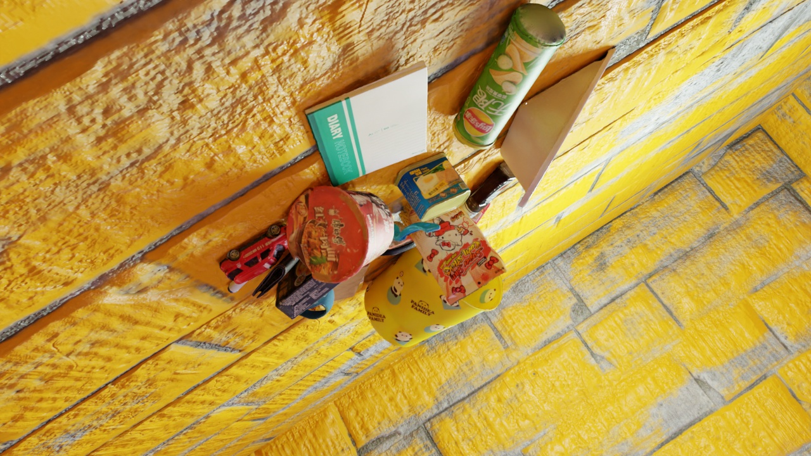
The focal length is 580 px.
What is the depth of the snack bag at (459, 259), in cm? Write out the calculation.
Edge pixels: (406, 201), (469, 294)
Real size parallel to the image plane ~ 20.9 cm
Apparent size = sqrt((469 - 406)**2 + (294 - 201)**2) = 112 px
Depth = focal length * real size / apparent size = 580 * 20.9 / 112 = 108.2 cm
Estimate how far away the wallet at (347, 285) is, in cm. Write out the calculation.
Edge pixels: (331, 291), (369, 266)
Real size parallel to the image plane ~ 8.8 cm
Apparent size = sqrt((369 - 331)**2 + (291 - 266)**2) = 45 px
Depth = focal length * real size / apparent size = 580 * 8.8 / 45 = 113.4 cm
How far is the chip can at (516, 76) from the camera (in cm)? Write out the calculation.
Edge pixels: (549, 8), (472, 146)
Real size parallel to the image plane ~ 21.5 cm
Apparent size = sqrt((549 - 472)**2 + (146 - 8)**2) = 158 px
Depth = focal length * real size / apparent size = 580 * 21.5 / 158 = 78.9 cm
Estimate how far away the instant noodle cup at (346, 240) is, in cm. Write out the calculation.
Edge pixels: (286, 234), (393, 234)
Real size parallel to the image plane ~ 15.8 cm
Apparent size = 393 - 286 = 107 px
Depth = focal length * real size / apparent size = 580 * 15.8 / 107 = 85.6 cm
